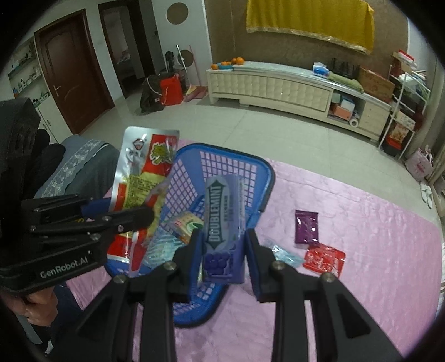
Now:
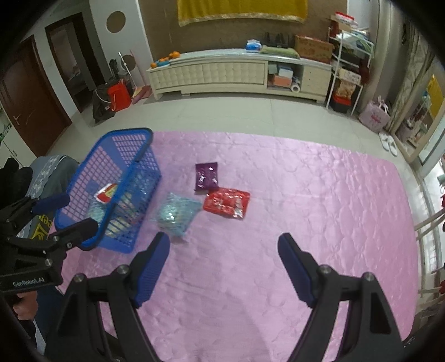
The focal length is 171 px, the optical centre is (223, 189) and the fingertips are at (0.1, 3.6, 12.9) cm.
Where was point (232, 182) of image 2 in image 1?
[329, 238]
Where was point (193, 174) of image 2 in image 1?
[293, 222]
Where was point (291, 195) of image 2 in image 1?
[373, 258]
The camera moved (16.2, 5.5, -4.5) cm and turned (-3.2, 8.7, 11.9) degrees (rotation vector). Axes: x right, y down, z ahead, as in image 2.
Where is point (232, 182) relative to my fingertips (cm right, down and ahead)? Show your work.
Same point in image 1: (329, 238)
Lens distortion: too large to triangulate
Depth ≈ 35.9 cm
Right of the camera = (x - centre x) * depth / focal length = (232 - 223) * 35.9 / 171 = 1.9 cm
Down from the camera = (y - centre y) * depth / focal length = (182 - 189) * 35.9 / 171 = -1.5 cm
Offset = (right, down, depth) - fingertips = (1.9, -1.5, 35.9) - (0.1, 3.6, 12.9) = (1.8, -5.1, 23.0) cm
Would the fingertips close on that exact spot? no
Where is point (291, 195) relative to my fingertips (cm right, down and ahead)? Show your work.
Same point in image 1: (373, 258)
Lens distortion: too large to triangulate
Depth ≈ 32.8 cm
Right of the camera ≈ 13.8 cm
Down from the camera ≈ 1.1 cm
Offset = (right, down, depth) - fingertips = (13.8, 1.1, 32.8) - (0.1, 3.6, 12.9) = (13.7, -2.5, 19.9) cm
Would the fingertips close on that exact spot? no
